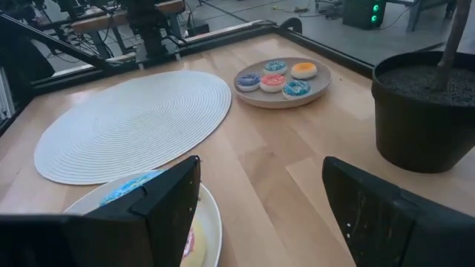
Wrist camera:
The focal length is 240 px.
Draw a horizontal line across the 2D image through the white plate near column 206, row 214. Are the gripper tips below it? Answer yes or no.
No.

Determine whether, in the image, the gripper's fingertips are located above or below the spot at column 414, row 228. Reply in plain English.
In the image, the gripper's fingertips are above the spot at column 414, row 228.

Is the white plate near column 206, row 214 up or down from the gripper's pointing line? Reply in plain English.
Move the gripper down.

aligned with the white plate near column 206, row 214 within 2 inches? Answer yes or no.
no

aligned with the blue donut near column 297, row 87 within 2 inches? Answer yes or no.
no

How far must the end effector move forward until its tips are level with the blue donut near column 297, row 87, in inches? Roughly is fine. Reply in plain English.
I'd say 13 inches.

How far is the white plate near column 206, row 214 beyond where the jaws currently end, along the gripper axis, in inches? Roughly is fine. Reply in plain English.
4 inches more.

